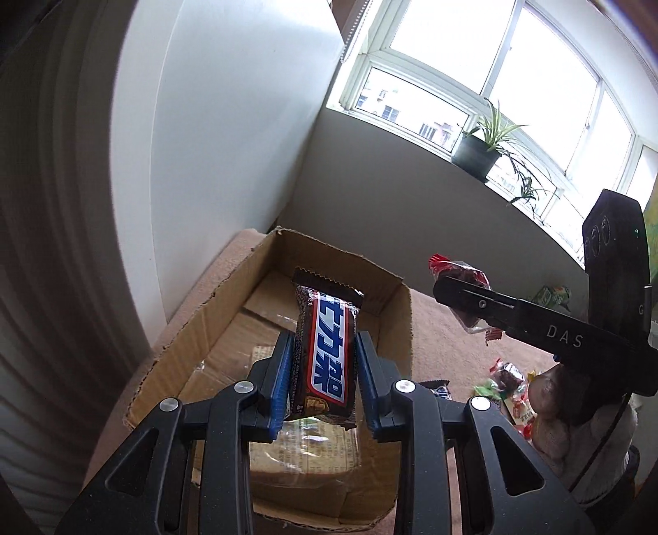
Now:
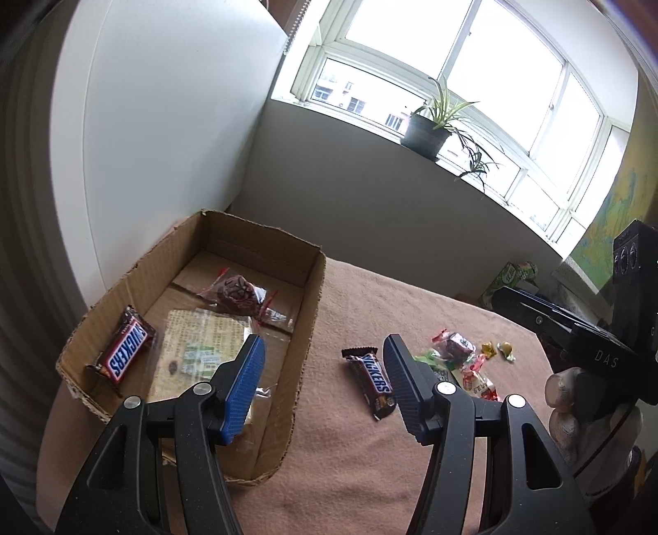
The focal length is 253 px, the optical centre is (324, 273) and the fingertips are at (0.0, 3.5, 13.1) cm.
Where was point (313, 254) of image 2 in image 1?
[394, 285]
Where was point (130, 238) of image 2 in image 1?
[190, 258]
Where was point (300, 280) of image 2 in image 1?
[376, 308]
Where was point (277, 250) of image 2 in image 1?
[356, 277]
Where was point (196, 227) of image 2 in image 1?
[270, 247]
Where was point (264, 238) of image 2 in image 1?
[345, 263]
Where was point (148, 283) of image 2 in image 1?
[222, 311]
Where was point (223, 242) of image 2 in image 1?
[299, 264]
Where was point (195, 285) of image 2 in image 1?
[269, 312]
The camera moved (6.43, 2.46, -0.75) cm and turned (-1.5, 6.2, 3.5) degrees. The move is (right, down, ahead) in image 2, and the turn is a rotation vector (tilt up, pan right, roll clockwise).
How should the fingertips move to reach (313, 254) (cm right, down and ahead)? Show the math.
In image 1: (394, 285)
Lens distortion: small
Without the rotation = (394, 285) rotated by (1.5, -6.2, -3.5) degrees = (366, 275)
Parallax in x = 366 − 313 = 53 px
Pixels from centre = 366 − 324 = 42 px
Depth = (focal length × move right − pixels from centre × move ahead) ÷ parallax = (253 × 6.43 − 42 × (-0.75)) ÷ 53 = (1626.79 − (-31.5)) ÷ 53 = 1658.29 ÷ 53 = 31.3 cm
Right of the camera = (x − centre x) × depth ÷ focal length = (313 − 324) × 31.3 ÷ 253 = -1.4 cm
Down from the camera = (y − centre y) × depth ÷ focal length = (254 − 273) × 31.3 ÷ 253 = -2.4 cm
From the fingertips = (right, down, depth) − fingertips = (-1.4, -2.4, 31.3) − (0.0, 3.5, 13.1) = (-1.4, -5.9, 18.2) cm
Is that point where the fingertips would close? no
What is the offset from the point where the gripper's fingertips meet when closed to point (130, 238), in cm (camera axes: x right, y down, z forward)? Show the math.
In image 1: (190, 258)
Lens distortion: too large to triangulate
Estimated depth ≈ 23.7 cm
Right of the camera ≈ -23.3 cm
Down from the camera ≈ -4.2 cm
From the fingertips = (right, down, depth) − fingertips = (-23.3, -4.2, 23.7) − (0.0, 3.5, 13.1) = (-23.3, -7.7, 10.6) cm
Is that point where the fingertips would close? no
